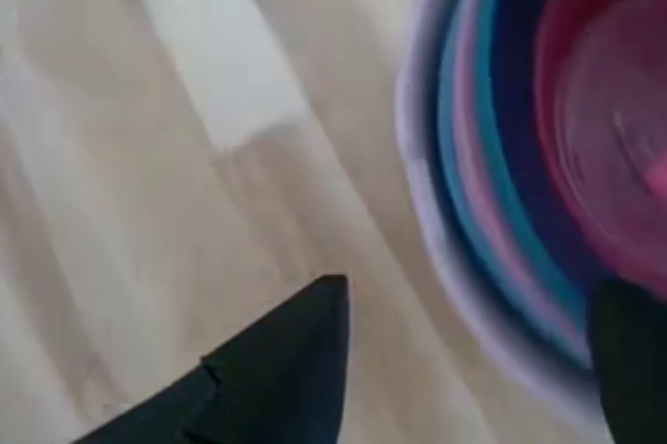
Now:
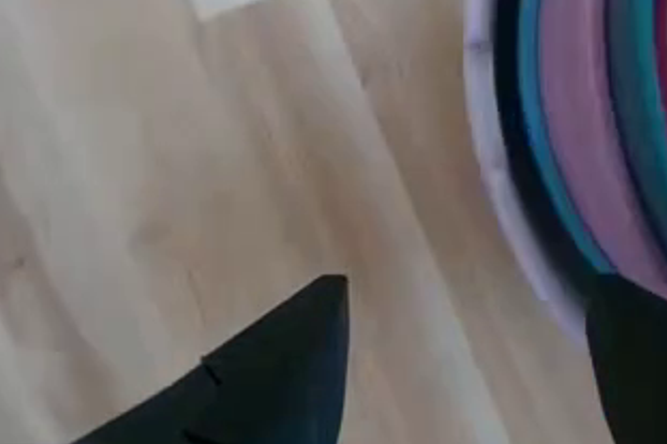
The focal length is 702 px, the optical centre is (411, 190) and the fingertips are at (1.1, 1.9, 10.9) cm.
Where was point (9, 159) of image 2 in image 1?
[79, 294]
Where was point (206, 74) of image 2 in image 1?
[230, 201]
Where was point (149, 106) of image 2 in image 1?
[188, 239]
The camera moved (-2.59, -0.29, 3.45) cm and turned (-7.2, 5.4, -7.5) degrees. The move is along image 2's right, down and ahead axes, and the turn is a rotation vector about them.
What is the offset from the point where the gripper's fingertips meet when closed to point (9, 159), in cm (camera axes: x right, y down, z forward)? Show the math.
In image 1: (79, 294)
Lens distortion: small, but the point shifts too little to triangulate reliably
Estimated depth: about 21.4 cm
Right of the camera: about -12.4 cm
Down from the camera: about -0.9 cm
Offset = (right, down, depth) - fingertips = (-12.4, -0.9, 21.4) - (1.1, 1.9, 10.9) = (-13.5, -2.8, 10.5) cm
Between the fingers? no
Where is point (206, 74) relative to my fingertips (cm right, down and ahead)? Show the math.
In image 1: (230, 201)
Lens distortion: small
Corrected for the turn = (230, 201) rotated by (7.2, -5.4, 7.5) degrees = (162, 82)
Disparity in x = 162 - 206 = -44 px
Pixels from centre = 162 - 411 = -249 px
Depth = (focal length * move right - pixels from centre * move ahead) / disparity = (702 * (-2.59) - (-249) * 3.45) / (-44) = (-1818.18 - (-859.05)) / (-44) = -959.13 / (-44) = 21.8 cm
Right of the camera = (x - centre x) * depth / focal length = (206 - 411) * 21.8 / 702 = -6.4 cm
Down from the camera = (y - centre y) * depth / focal length = (74 - 190) * 21.8 / 702 = -3.6 cm
Offset = (right, down, depth) - fingertips = (-6.4, -3.6, 21.8) - (1.1, 1.9, 10.9) = (-7.5, -5.5, 10.9) cm
Between the fingers? no
